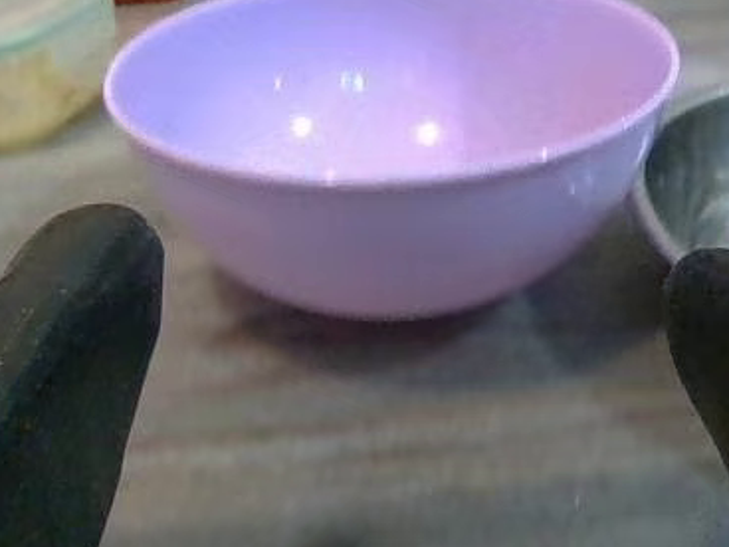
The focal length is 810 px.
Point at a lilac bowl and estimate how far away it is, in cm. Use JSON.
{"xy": [379, 141], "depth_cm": 25.3}
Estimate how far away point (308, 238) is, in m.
0.167
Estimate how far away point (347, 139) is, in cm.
25.0
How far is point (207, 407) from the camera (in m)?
0.188
